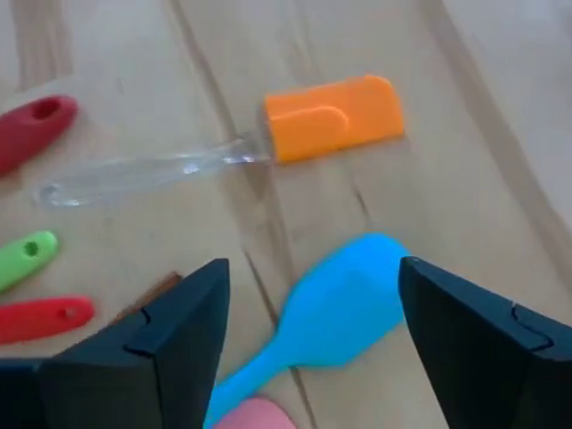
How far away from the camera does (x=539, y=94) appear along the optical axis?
0.176 metres

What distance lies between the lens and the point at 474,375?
0.075 meters

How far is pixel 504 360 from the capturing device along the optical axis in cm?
6.6

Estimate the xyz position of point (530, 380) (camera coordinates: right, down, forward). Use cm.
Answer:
(3.9, 2.6, 6.1)

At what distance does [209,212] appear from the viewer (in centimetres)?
17.6

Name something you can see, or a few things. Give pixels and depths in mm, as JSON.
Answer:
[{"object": "blue spatula", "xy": [330, 312], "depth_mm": 164}]

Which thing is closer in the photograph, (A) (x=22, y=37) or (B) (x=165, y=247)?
(B) (x=165, y=247)

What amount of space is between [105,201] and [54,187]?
0.027 meters

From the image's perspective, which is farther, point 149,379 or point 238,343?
point 238,343

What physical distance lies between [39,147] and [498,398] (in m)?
0.200

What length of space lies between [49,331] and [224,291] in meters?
0.119

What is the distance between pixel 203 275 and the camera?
9.2 cm

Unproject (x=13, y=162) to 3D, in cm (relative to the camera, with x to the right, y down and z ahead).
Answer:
(-12.7, -2.4, 18.0)

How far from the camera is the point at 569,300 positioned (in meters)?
0.162

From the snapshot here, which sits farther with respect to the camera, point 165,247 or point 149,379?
point 165,247

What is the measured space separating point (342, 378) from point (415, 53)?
151mm

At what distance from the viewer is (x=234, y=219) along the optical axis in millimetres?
175

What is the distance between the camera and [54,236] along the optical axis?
176 mm
